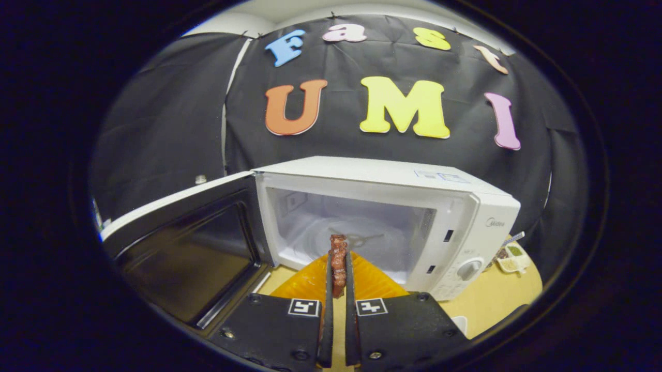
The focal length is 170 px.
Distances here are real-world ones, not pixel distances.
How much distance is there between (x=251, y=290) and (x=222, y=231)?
6.14 inches

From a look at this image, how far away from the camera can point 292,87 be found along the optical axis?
59.0cm

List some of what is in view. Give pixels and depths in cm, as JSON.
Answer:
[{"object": "microwave", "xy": [455, 207], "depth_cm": 17.7}]

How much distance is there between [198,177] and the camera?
2.055ft

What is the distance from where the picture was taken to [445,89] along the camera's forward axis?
16.74 inches

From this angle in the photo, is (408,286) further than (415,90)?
No

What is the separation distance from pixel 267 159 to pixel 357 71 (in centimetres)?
59.9

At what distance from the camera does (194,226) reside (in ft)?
0.498

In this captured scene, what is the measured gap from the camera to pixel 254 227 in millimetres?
279

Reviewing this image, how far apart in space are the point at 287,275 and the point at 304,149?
525mm

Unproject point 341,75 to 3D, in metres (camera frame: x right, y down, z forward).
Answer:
(0.035, -0.561, 0.562)

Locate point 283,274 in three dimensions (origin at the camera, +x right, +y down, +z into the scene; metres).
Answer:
(-0.111, 0.218, 0.320)

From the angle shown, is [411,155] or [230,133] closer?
[411,155]

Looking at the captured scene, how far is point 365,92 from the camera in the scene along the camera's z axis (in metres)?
0.564

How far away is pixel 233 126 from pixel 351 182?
2.417ft

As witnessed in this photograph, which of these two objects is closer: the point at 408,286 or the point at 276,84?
the point at 408,286

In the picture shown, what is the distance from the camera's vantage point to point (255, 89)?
59.1cm

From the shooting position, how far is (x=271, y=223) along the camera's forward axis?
305mm
